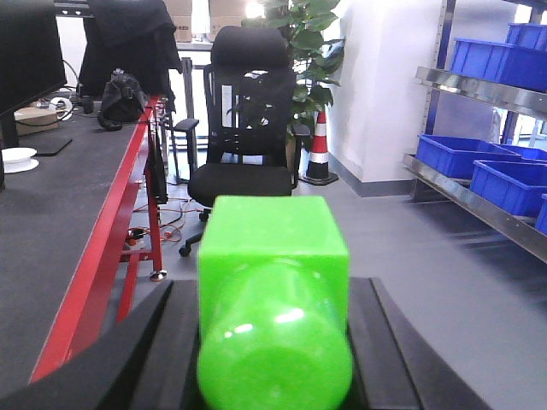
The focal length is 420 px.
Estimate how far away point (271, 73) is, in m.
2.144
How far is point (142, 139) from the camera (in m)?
1.403
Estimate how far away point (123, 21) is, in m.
1.786
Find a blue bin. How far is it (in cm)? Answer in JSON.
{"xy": [450, 155], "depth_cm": 221.7}
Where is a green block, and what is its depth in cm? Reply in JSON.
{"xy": [274, 258], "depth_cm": 8.9}
